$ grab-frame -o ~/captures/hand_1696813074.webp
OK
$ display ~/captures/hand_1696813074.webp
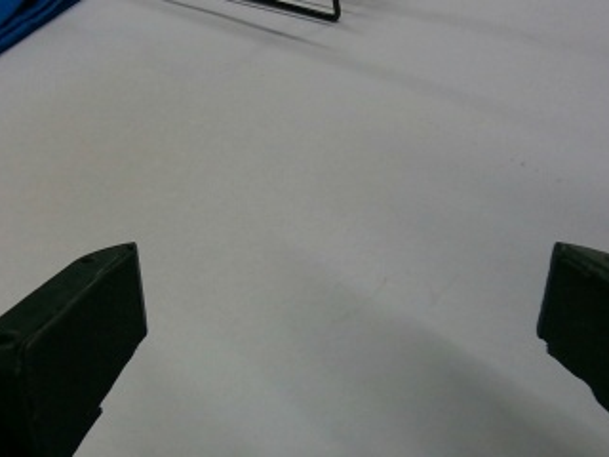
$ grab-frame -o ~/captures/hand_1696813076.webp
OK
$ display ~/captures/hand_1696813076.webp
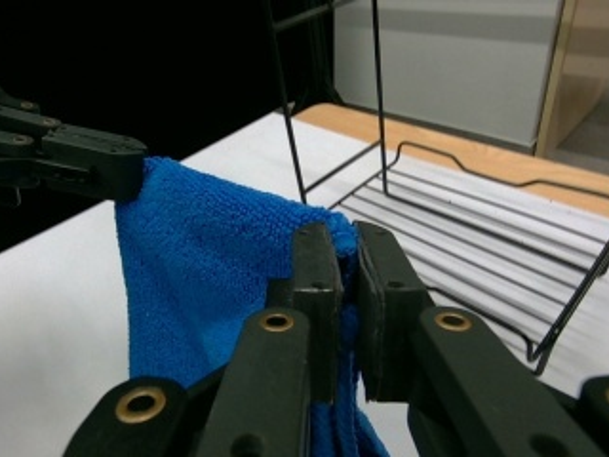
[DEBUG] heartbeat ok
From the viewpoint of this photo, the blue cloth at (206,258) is 6 inches away.
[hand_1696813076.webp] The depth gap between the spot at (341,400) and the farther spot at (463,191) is 13 inches.
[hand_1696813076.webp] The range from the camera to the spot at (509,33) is 50 inches.
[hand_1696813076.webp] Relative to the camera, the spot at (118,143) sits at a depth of 7 inches.
